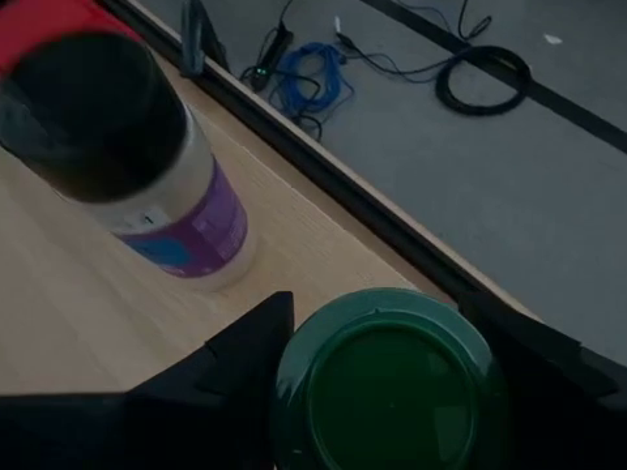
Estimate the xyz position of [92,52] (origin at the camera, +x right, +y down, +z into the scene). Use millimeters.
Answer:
(-59, -49, 116)

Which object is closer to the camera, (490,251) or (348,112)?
(490,251)

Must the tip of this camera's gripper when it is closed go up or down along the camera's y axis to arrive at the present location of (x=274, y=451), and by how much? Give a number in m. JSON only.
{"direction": "down", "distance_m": 0.019}

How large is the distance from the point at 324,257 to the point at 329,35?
1.509 meters

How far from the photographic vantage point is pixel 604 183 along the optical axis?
1.199m

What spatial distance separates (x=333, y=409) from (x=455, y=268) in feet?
0.950

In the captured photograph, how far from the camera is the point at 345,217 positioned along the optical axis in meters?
0.370

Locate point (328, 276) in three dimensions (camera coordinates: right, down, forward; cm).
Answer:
(0.8, 2.0, 20.8)

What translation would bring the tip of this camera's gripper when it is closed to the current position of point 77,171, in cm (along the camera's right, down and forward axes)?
(-7.6, -3.5, 0.2)

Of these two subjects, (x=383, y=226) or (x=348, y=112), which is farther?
(x=348, y=112)

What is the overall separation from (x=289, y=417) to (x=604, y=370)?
5.2 centimetres

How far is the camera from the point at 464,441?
71 millimetres

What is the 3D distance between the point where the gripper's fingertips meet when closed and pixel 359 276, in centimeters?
9.8

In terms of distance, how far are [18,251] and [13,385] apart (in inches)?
2.73

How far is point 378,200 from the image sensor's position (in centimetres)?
37.2

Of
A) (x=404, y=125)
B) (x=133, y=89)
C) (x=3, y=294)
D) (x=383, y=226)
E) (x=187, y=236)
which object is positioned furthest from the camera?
(x=404, y=125)

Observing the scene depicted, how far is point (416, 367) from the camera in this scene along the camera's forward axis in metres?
0.075

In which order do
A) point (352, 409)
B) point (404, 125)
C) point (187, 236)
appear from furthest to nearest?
point (404, 125)
point (187, 236)
point (352, 409)

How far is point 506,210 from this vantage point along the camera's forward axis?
119.8 centimetres

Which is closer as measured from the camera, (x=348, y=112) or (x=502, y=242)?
(x=502, y=242)

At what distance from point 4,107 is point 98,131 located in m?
0.028

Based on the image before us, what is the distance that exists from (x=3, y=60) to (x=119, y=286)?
0.351 feet

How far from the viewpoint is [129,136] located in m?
0.110

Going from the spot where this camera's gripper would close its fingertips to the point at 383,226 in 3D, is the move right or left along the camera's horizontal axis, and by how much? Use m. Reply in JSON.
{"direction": "right", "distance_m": 0.043}

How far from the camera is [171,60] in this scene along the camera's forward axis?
0.444 m

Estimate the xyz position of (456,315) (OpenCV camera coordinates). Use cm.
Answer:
(2.7, 1.5, 7.9)

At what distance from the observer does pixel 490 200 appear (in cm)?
121.6
